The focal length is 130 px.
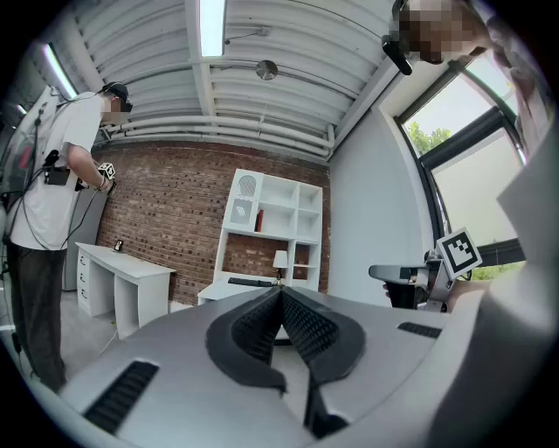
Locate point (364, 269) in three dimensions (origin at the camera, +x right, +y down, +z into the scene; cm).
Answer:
(80.4, 43.4, 109.4)

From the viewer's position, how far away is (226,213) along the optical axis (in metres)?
1.20

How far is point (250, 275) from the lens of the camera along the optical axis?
4.499 ft

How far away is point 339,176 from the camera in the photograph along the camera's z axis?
1721 millimetres

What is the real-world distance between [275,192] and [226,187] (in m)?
0.63

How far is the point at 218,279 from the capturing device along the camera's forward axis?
1.18 m

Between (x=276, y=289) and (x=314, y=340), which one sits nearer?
(x=314, y=340)

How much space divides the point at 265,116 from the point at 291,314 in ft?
7.19

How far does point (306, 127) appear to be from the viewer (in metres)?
1.70

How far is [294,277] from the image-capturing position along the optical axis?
1.50 metres

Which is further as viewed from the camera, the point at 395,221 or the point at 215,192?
the point at 215,192

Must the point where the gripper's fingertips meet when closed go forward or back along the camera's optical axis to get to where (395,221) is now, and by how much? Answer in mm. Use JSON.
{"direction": "forward", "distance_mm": 757}

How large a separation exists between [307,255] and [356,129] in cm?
176.8

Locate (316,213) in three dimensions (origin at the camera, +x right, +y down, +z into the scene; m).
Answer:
(0.416, -0.118, 1.468)

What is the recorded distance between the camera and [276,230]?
4.995 ft

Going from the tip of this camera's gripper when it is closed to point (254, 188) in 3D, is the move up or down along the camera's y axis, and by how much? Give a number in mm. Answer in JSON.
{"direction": "up", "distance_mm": 419}

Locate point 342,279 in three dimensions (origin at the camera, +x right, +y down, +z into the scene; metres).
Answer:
(0.709, 0.624, 1.346)

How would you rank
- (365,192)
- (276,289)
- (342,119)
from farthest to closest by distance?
(342,119) > (365,192) > (276,289)

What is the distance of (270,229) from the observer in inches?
59.41

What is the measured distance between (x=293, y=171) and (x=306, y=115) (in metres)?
0.85

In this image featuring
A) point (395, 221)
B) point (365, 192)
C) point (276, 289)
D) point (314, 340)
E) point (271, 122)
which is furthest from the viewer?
point (271, 122)

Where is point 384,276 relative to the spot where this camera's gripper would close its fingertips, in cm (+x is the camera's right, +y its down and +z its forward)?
(17.6, 3.9, 7.7)

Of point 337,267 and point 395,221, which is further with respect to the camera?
point 337,267

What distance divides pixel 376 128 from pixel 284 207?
4.494ft

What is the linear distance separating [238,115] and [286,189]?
136.6 centimetres

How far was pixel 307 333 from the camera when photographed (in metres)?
0.07

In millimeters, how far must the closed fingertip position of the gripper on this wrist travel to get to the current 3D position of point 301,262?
1494
